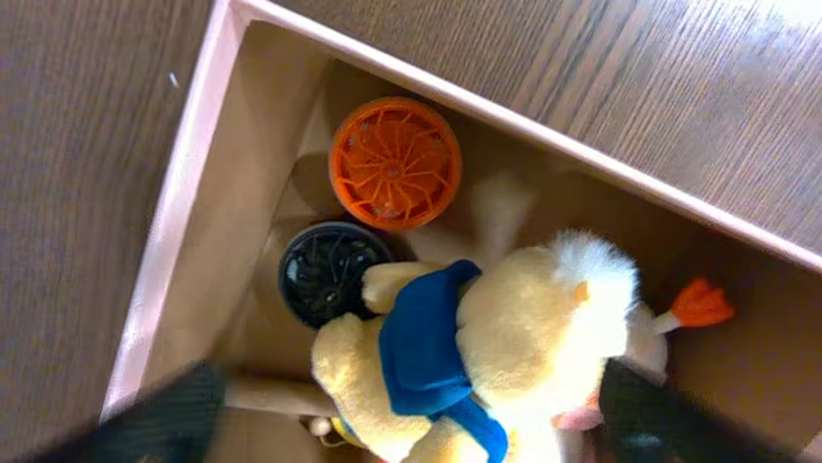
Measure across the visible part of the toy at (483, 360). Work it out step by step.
Real size ≈ 13.0 cm
Endpoints: (325, 389), (652, 331)
Apparent size = √((652 - 325)² + (389 - 331)²) = 332 px
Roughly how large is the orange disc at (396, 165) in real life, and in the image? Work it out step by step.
Real size ≈ 5.2 cm
Endpoints: (396, 98), (396, 229)
Apparent size = 229 - 98 = 131 px
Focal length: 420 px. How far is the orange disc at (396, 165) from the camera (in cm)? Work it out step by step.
Distance from the camera = focal length × real size / apparent size = 420 × 5.2 / 131 = 16.7 cm
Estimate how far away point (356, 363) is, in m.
0.158
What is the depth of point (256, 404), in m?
0.225
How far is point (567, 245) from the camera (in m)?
0.115
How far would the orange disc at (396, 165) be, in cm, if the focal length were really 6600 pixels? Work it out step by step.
Distance from the camera = focal length × real size / apparent size = 6600 × 5.2 / 131 = 262.0 cm
